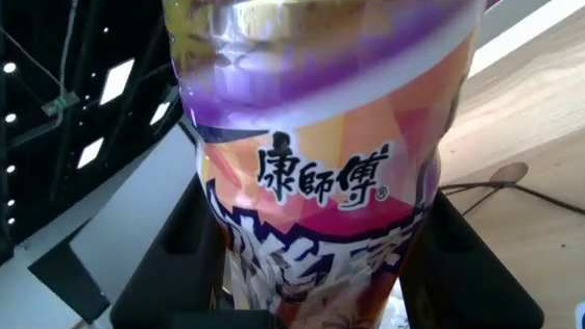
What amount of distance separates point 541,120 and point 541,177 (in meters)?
0.073

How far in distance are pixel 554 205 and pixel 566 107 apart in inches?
4.28

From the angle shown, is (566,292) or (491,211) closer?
(566,292)

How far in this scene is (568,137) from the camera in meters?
0.405

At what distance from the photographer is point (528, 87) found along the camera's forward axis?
38.9cm

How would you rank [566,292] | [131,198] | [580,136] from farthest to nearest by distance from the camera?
[131,198]
[580,136]
[566,292]

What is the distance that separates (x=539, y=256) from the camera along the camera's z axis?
34.6 centimetres

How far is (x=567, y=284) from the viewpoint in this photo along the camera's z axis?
11.96 inches

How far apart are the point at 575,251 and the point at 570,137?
148mm

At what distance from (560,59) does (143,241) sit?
74.1 centimetres

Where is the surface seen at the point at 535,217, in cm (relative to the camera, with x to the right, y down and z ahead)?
(26.8, 5.8, 39.0)

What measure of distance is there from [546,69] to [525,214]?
16.2cm

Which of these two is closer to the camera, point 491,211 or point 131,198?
point 491,211

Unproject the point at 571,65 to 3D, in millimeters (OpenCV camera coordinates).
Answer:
(286, -102, 361)

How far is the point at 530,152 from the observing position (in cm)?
43.4

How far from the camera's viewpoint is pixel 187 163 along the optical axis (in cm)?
63.8

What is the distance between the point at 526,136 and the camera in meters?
0.424

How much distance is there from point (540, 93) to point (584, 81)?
37 millimetres

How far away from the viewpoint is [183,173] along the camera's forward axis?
644 millimetres

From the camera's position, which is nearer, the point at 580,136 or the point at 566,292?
the point at 566,292

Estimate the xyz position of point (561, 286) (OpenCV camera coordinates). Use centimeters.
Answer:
(23.2, 10.6, 30.7)

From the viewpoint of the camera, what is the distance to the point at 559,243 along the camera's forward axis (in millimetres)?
344

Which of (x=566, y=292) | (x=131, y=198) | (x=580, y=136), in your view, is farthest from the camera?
(x=131, y=198)
